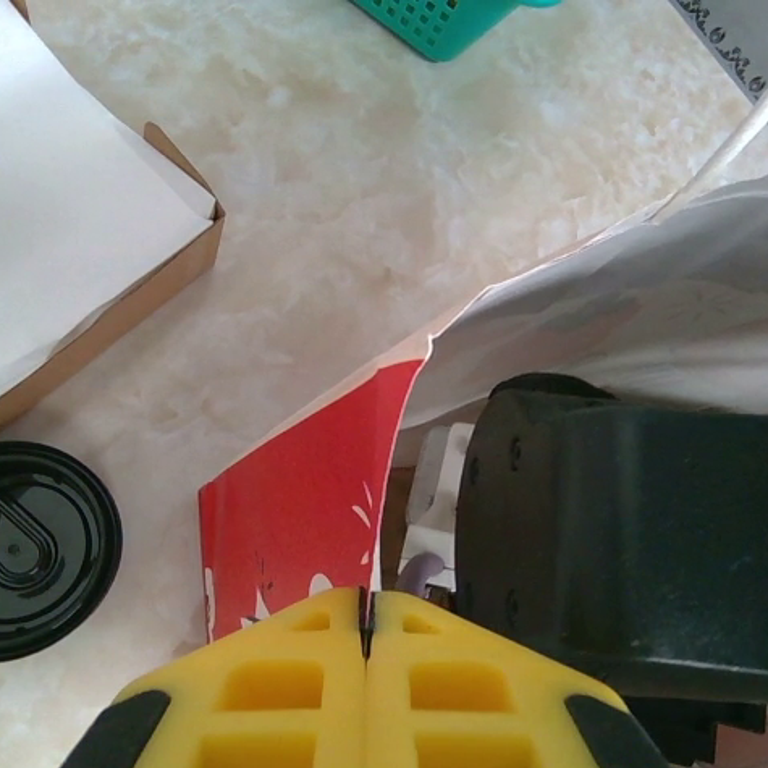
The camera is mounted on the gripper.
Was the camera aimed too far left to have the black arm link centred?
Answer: Yes
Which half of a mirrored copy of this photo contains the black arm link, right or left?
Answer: Left
